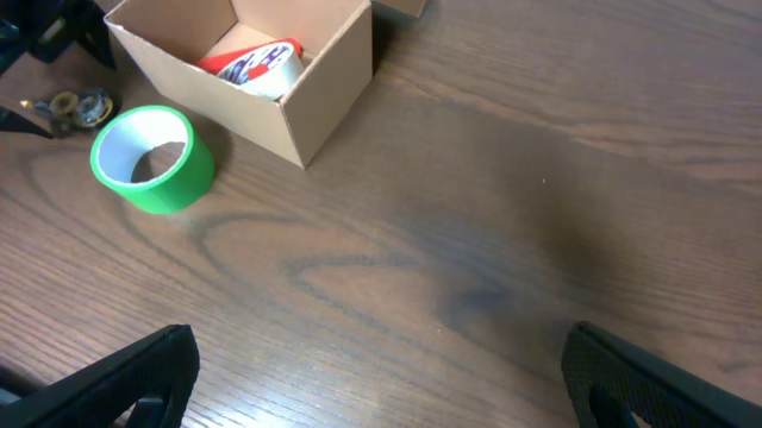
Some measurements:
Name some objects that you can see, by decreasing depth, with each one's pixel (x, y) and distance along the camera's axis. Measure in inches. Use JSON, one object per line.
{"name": "red plastic object", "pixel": [214, 65], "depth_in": 15.7}
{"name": "cardboard box", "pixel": [163, 37], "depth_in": 14.9}
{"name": "green tape roll", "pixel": [116, 150], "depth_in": 13.9}
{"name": "white tape roll", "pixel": [269, 71], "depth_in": 13.6}

